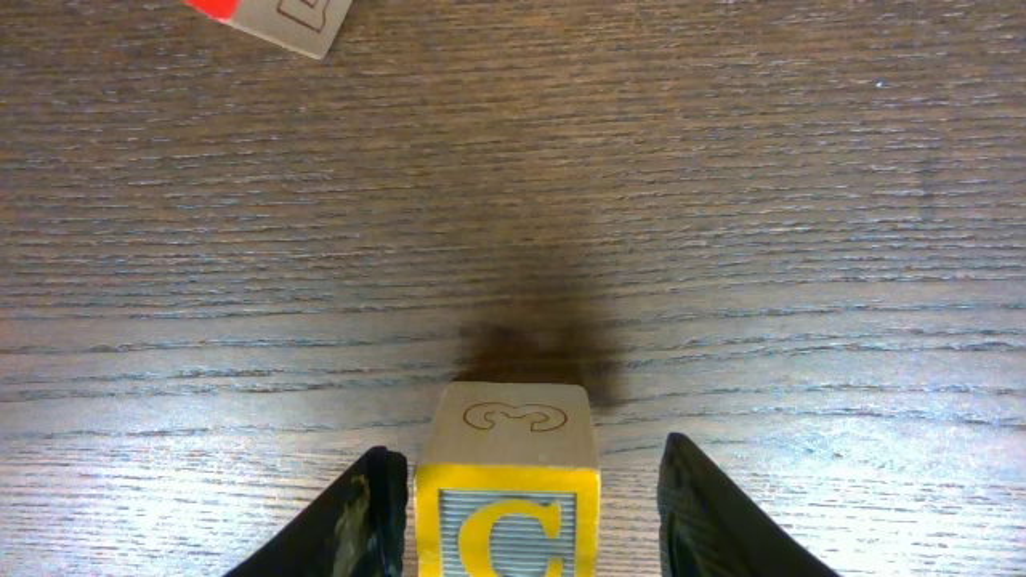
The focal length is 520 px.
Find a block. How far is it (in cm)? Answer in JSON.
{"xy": [507, 467], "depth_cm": 7.5}
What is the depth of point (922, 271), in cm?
9.9
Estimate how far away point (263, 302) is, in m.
0.108
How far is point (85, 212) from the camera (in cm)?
10.6
